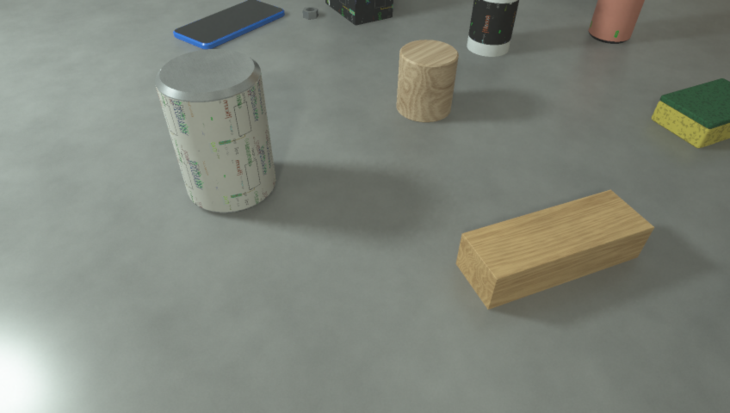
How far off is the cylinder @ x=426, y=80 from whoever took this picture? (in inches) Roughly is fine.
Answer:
19 inches
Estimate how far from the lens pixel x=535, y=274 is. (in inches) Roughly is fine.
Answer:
13 inches
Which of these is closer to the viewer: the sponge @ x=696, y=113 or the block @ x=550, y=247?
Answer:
the block
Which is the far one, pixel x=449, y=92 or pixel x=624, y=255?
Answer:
pixel x=449, y=92
